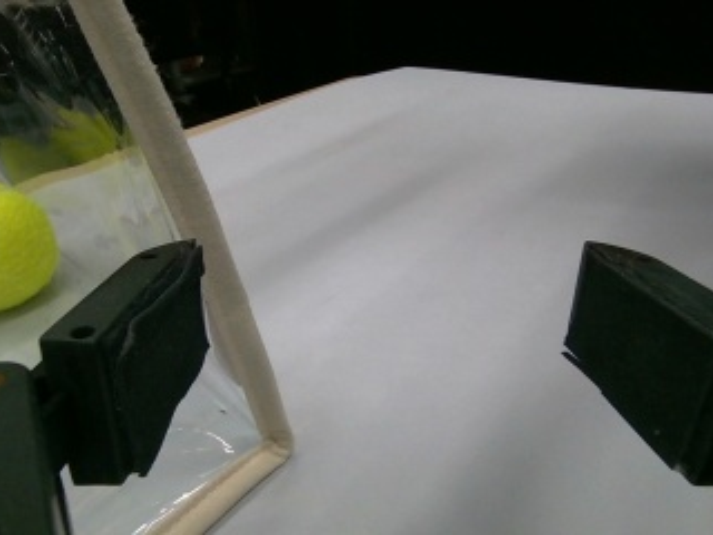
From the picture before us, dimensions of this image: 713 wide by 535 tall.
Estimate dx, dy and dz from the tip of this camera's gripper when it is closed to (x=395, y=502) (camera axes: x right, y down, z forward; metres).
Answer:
(0.003, 0.073, 0.042)

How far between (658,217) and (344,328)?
0.688ft

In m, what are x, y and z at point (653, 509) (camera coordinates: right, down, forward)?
(0.090, 0.073, 0.146)

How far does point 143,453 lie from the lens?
0.245 ft

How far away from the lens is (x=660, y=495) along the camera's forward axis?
149 millimetres

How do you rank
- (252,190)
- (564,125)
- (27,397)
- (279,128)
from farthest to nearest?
(279,128) → (564,125) → (252,190) → (27,397)

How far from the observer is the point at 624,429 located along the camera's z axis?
0.558 ft

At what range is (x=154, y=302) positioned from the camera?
3.15 inches

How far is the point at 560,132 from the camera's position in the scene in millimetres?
428

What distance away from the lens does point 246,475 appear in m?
0.16

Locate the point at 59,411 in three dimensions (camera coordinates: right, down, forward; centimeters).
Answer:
(-4.2, 2.0, 6.8)

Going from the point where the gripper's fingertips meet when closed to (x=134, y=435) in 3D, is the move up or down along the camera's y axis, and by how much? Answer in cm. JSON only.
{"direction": "down", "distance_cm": 2.3}

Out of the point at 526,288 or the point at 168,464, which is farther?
the point at 526,288

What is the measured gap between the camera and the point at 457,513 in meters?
0.15

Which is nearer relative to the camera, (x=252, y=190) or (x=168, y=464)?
(x=168, y=464)

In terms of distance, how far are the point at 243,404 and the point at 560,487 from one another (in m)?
0.12

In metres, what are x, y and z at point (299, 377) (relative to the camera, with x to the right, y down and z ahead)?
(-0.024, 0.046, 0.201)

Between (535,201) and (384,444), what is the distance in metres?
0.21

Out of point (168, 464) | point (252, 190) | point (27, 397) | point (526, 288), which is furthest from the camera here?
point (252, 190)

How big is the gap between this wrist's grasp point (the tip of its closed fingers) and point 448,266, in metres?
0.15

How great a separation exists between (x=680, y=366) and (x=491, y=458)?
10.3cm

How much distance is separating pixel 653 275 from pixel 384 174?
29.5cm

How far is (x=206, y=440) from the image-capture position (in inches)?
7.00

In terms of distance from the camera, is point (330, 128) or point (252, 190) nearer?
point (252, 190)

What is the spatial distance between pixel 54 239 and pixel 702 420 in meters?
0.29

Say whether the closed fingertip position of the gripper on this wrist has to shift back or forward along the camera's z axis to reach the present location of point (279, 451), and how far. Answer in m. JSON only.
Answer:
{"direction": "forward", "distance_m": 0.057}

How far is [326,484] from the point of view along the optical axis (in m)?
0.16
